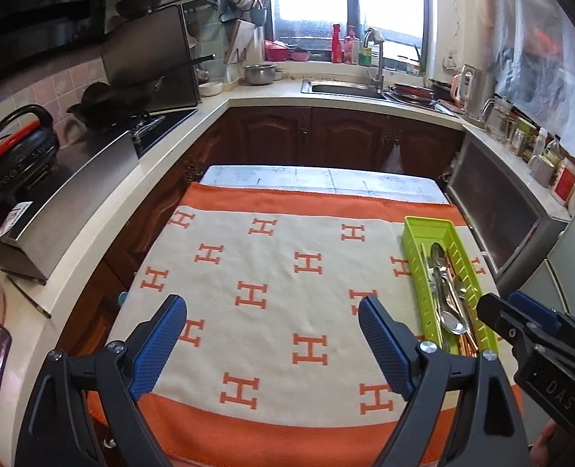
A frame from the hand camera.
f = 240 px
**Question:** Where along the depth axis is the pan at <122, 107>, counting from the camera? (in centimeters) Return JSON.
**Answer:** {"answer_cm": 52.9}

**Question:** What's the distance between the point at <269, 346> and the pan at <122, 107>? (in centimeters) Return JSON.
**Answer:** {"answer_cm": 74.6}

**Question:** how far away is the lime-green cutlery tray at <458, 258> from the camera in this shot
(in centimeters) Return JSON.
**Answer:** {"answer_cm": 36.7}

**Question:** The lime-green cutlery tray at <458, 258> to the point at <342, 154>, how far? (in centimeters) Return JSON.
**Answer:** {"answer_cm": 75.3}

